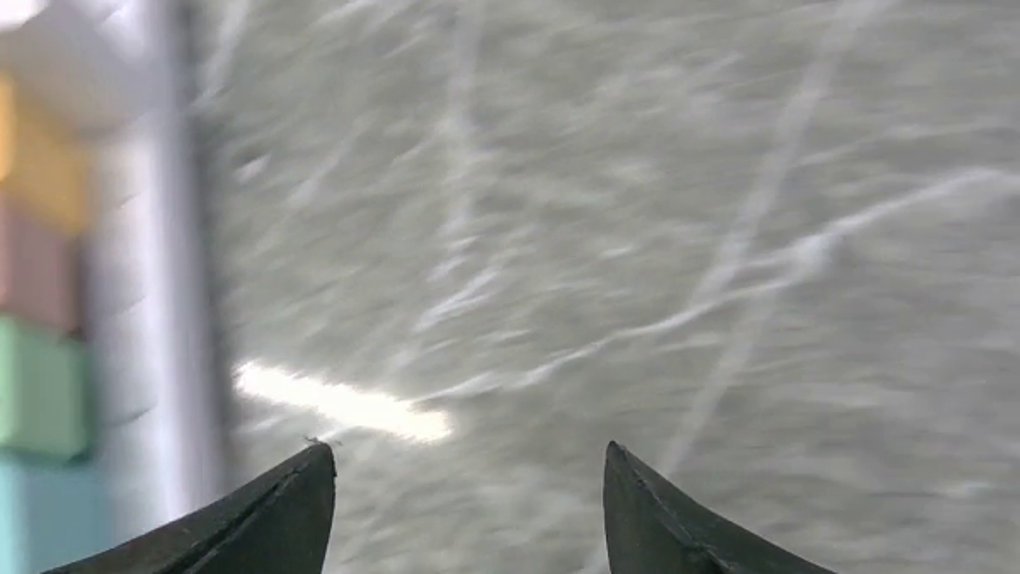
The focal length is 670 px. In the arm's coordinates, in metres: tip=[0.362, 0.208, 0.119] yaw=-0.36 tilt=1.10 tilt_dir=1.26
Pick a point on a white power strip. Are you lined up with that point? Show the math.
White power strip: pixel (84, 40)
Going straight down, the gripper lands at: (501, 494)
Offset right in the image ≈ -0.136 m
Offset up in the image ≈ 0.146 m
Image right, in the arm's axes = (cos(yaw), sin(yaw)) = (cos(-0.36), sin(-0.36)) = (0.936, -0.352)
Image up, in the arm's axes = (-sin(yaw), cos(yaw)) = (0.352, 0.936)
Move = offset right * image right + offset up * image up = -0.136 * (0.936, -0.352) + 0.146 * (0.352, 0.936) = (-0.076, 0.185) m
New position = tip + move = (0.362, 0.208) + (-0.076, 0.185) = (0.286, 0.393) m
Distance to move = sqrt((-0.076)^2 + 0.185^2) = 0.200 m
Lined up (within 0.02 m)? 0.200 >= 0.02, so no
